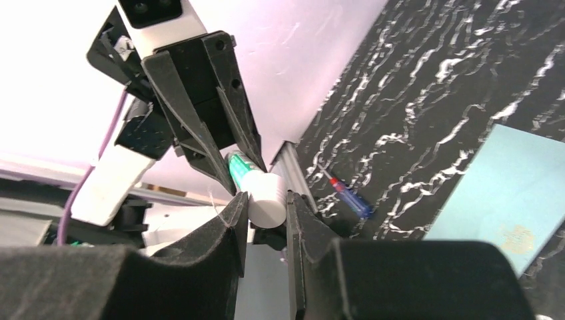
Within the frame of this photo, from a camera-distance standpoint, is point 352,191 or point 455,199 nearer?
point 455,199

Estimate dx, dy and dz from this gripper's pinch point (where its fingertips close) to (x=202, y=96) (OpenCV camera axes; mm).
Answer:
(-61, -75, 99)

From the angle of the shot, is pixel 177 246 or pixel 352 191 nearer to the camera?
pixel 177 246

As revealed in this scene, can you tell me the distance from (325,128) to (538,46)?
1.344ft

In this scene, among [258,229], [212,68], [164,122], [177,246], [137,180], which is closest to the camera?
[177,246]

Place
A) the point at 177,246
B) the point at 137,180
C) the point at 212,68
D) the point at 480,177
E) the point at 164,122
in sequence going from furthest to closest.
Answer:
the point at 137,180
the point at 480,177
the point at 164,122
the point at 212,68
the point at 177,246

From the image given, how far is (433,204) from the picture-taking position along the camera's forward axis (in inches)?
15.85

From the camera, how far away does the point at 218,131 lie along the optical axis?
0.868 feet

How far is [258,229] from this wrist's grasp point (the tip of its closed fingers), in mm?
391

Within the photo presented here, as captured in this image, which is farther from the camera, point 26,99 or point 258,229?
point 26,99

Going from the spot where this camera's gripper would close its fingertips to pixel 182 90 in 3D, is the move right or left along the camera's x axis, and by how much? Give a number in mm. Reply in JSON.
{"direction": "left", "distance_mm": 69}

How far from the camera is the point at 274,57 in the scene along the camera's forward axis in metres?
0.687

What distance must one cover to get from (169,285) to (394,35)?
24.79 inches

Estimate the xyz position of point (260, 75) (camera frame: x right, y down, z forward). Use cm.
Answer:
(-5.4, -21.5, 70.6)

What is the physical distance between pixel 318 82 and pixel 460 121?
0.405 metres

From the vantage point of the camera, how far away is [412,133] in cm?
46.7

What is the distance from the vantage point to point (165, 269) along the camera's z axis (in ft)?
0.142

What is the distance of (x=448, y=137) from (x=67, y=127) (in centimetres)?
77.7

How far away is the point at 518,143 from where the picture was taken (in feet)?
1.087

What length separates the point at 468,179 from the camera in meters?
0.368

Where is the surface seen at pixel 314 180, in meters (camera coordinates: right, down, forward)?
(0.074, 0.040, 0.674)

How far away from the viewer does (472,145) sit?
0.378m

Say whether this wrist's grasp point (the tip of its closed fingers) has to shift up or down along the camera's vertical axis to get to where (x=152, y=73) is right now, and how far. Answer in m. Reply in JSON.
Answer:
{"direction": "up", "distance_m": 0.085}

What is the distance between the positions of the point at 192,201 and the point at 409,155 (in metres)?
0.654

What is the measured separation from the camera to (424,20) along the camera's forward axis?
0.506m

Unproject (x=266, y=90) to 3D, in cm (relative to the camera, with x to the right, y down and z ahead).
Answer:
(-4.1, -18.4, 73.4)

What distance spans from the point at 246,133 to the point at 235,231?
0.434 ft
